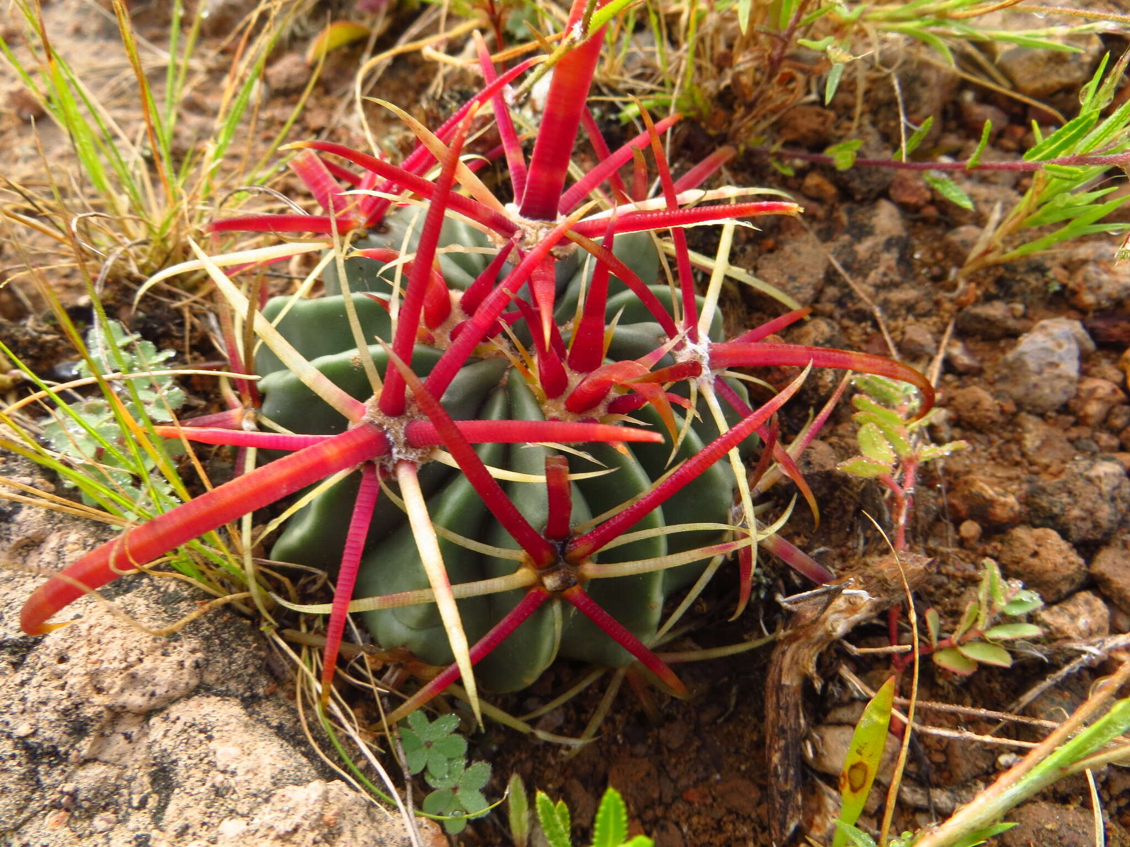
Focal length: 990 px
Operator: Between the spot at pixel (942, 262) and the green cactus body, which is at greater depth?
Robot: The spot at pixel (942, 262), it's more distant.
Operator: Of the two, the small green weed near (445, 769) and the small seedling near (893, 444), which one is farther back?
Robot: That's the small seedling.
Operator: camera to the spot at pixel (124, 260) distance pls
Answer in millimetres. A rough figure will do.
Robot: Maybe 221 mm.
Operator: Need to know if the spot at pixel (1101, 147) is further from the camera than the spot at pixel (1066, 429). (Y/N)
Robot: N
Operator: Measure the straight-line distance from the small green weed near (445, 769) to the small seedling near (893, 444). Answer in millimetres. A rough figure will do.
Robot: Roughly 108 mm in a straight line.
